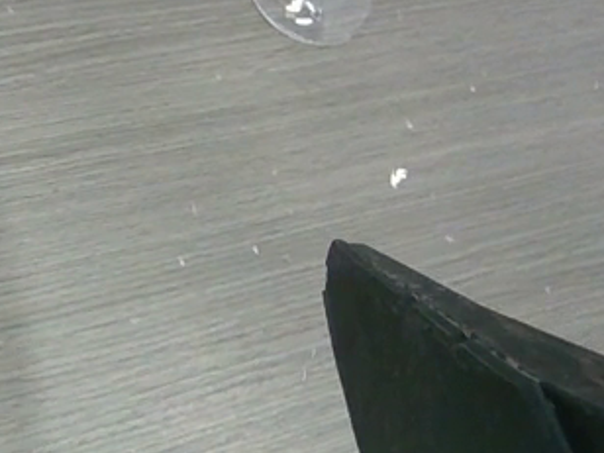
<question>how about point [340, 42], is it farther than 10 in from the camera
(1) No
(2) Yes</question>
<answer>(2) Yes</answer>
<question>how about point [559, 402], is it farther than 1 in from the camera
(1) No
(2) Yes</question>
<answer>(2) Yes</answer>
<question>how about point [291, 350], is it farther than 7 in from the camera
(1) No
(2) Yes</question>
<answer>(2) Yes</answer>
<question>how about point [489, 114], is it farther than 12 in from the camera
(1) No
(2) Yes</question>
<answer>(2) Yes</answer>
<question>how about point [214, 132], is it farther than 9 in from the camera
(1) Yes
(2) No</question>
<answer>(1) Yes</answer>
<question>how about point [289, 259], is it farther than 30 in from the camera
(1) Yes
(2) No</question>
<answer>(2) No</answer>
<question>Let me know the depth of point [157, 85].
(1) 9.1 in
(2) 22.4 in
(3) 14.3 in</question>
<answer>(3) 14.3 in</answer>
